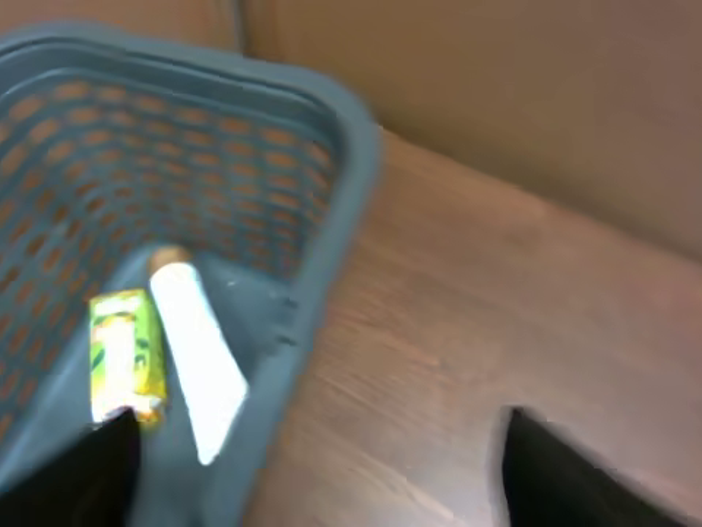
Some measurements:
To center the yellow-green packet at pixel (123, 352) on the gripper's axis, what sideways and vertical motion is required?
Left by 7.0 inches; down by 7.6 inches

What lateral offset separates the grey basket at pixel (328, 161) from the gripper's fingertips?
Right by 0.4 inches

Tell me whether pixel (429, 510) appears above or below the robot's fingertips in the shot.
Below

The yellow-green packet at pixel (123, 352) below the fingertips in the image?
No

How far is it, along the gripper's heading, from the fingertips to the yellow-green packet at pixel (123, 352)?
11.3 inches

